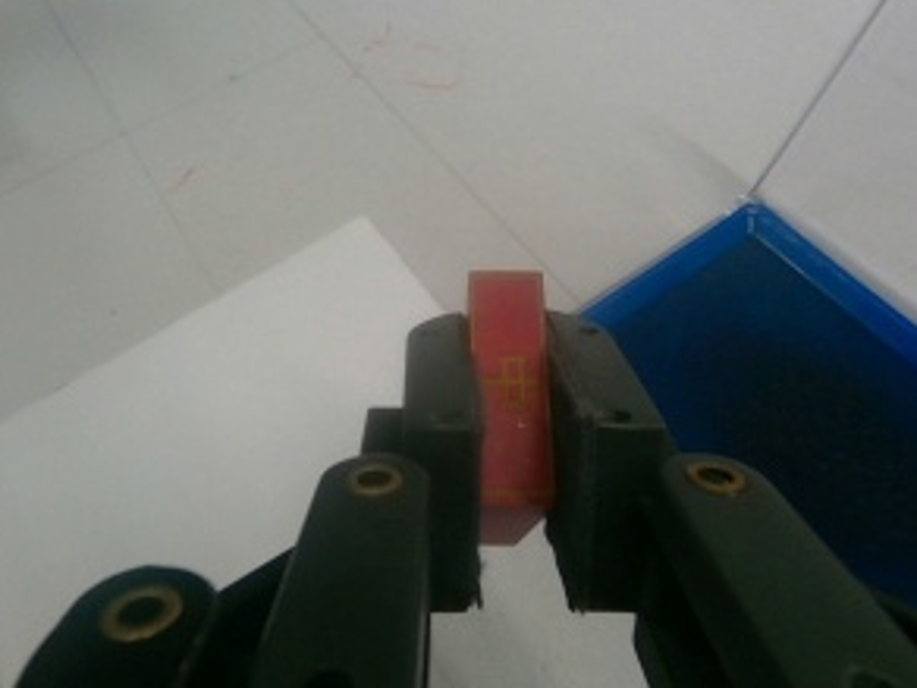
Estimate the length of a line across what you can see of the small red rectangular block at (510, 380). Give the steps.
Actual size: about 4.0 cm
Endpoints: (504, 273), (519, 539)
Size in pixels = sqrt((519 - 504)^2 + (539 - 273)^2) = 266 px
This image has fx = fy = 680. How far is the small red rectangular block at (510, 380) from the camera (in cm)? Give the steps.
Depth = focal length * actual size / size in pixels = 680 * 4.0 / 266 = 10.2 cm
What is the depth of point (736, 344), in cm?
17.9
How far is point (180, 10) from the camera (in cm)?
30.9
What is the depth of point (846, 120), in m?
0.23
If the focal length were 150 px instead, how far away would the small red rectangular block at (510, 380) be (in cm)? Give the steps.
Depth = focal length * actual size / size in pixels = 150 * 4.0 / 266 = 2.3 cm
